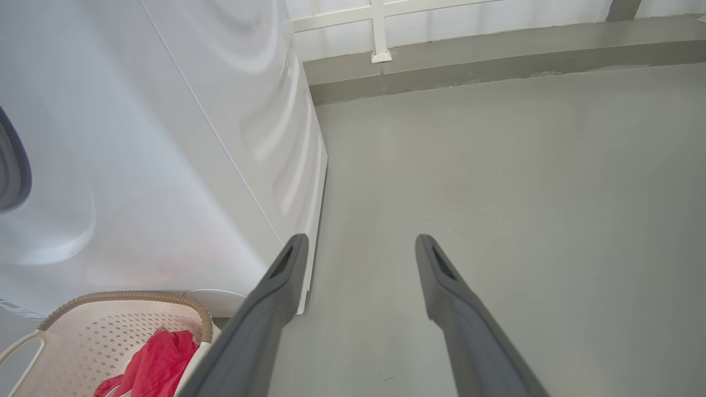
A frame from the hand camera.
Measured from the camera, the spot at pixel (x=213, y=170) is 245 mm away.
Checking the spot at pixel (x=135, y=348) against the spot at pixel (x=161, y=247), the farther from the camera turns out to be the spot at pixel (x=135, y=348).
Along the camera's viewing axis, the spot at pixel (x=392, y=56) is 1038 mm out.
